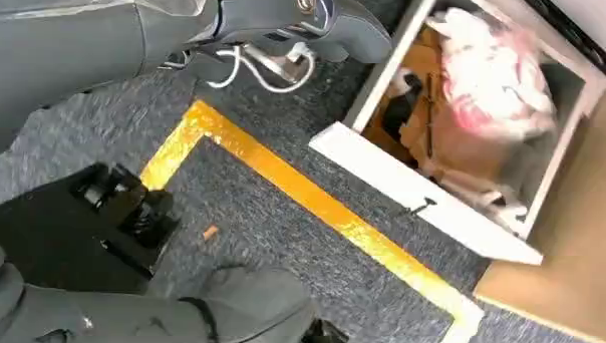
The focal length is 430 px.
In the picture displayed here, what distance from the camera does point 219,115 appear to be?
0.755 meters

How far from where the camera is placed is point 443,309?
2.704ft

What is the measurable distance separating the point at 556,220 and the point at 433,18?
42.2 centimetres

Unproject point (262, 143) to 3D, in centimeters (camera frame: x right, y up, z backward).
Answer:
(-7.4, 5.0, -76.7)

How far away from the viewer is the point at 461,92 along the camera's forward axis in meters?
0.787

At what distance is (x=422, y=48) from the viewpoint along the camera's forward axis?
2.650ft

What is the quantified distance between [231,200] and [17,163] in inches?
13.83

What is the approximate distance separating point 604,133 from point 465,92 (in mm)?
285

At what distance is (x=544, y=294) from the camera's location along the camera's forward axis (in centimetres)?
69.5

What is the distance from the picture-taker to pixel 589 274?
0.649m

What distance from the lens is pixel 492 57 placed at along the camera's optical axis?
0.753m

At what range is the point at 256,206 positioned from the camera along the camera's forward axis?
758 mm

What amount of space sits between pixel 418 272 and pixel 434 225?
0.306ft

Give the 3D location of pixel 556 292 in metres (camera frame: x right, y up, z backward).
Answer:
(0.389, -0.186, -0.679)

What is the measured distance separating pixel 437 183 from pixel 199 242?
408 millimetres

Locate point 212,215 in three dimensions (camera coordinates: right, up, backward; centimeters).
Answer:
(-15.8, -7.5, -73.9)

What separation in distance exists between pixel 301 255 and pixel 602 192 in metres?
0.518

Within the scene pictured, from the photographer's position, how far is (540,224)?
2.644ft
